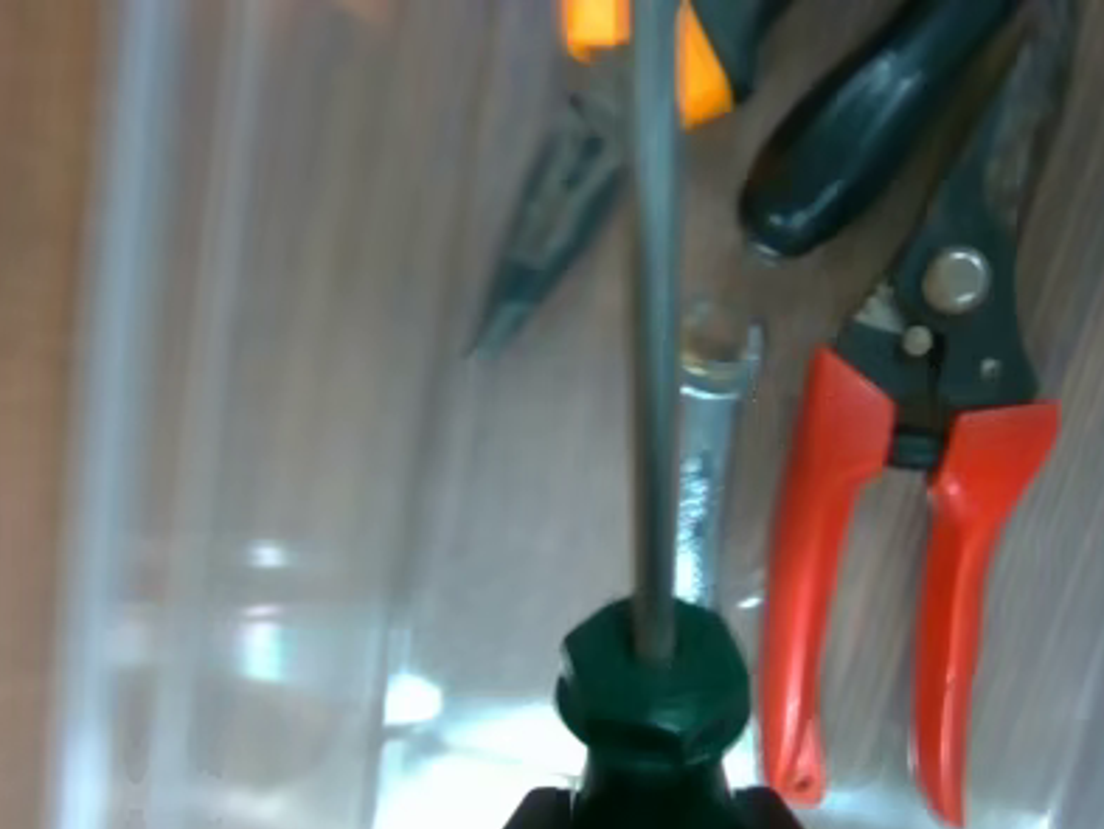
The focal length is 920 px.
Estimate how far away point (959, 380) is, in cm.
18.1
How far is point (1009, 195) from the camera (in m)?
0.181
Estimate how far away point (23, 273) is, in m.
0.208
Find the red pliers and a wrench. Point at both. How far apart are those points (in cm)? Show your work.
Red pliers: at (922, 403), depth ≈ 18.5 cm
Wrench: at (723, 341), depth ≈ 19.8 cm
Offset in the image plane ≈ 4.2 cm
Depth offset = 19.8 - 18.5 = 1.3 cm
Total distance = √(offset in the image plane² + depth offset²) = √(4.2² + 1.3²) = 4.4 cm
